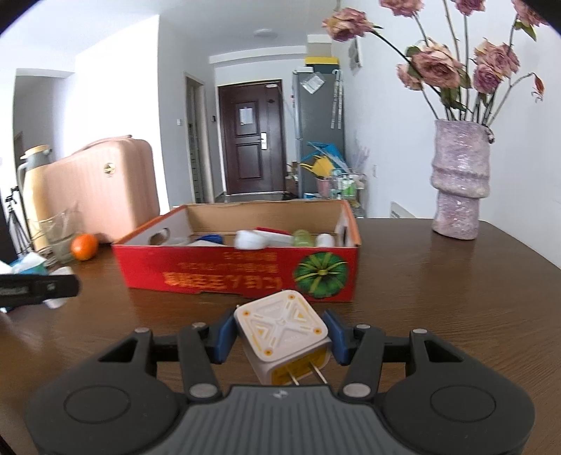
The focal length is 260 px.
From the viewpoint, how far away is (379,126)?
4.903 ft

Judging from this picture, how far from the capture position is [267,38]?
297.4 cm

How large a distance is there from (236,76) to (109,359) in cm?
500.0

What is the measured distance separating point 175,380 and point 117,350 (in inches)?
5.90

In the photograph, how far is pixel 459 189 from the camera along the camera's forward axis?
40.1 cm

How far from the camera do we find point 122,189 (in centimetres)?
45.5

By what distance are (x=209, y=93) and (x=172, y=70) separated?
4.601ft

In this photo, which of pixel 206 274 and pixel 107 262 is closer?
pixel 206 274

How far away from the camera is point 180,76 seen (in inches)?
102.42

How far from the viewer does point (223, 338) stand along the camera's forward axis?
10.1 centimetres

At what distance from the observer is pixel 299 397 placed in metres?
0.05

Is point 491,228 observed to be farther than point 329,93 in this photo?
No

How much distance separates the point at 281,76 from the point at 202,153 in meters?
1.99

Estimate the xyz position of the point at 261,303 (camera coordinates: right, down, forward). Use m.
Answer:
(-0.010, 0.025, 0.129)

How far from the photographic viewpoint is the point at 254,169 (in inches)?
180.01

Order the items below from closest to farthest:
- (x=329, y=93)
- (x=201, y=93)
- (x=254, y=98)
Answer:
(x=329, y=93), (x=201, y=93), (x=254, y=98)

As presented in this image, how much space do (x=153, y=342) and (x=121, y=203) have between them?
19.70 inches

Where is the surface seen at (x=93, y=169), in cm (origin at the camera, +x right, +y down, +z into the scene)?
(-40.2, -17.8, 43.1)

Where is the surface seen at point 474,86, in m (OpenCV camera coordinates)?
(0.333, -0.287, 0.286)

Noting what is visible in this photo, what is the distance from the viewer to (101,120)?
2213 millimetres

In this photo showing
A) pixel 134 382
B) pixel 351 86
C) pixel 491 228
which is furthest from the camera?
pixel 351 86

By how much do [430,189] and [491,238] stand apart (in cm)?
56.1

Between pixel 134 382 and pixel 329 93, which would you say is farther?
pixel 329 93
